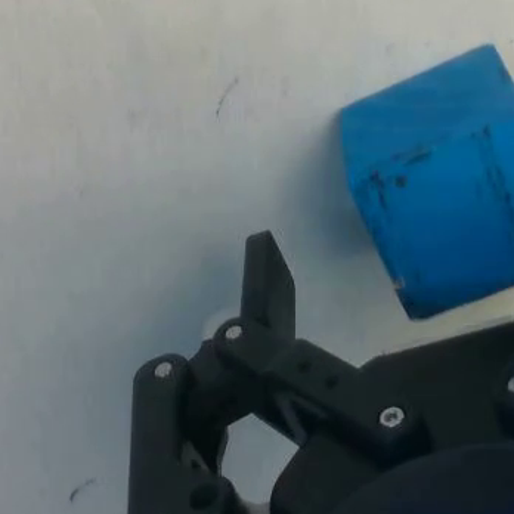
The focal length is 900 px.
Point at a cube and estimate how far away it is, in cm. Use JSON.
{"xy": [452, 177], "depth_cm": 23.1}
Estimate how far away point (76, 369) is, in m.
0.325
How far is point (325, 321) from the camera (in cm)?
31.6
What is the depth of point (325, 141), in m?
0.278
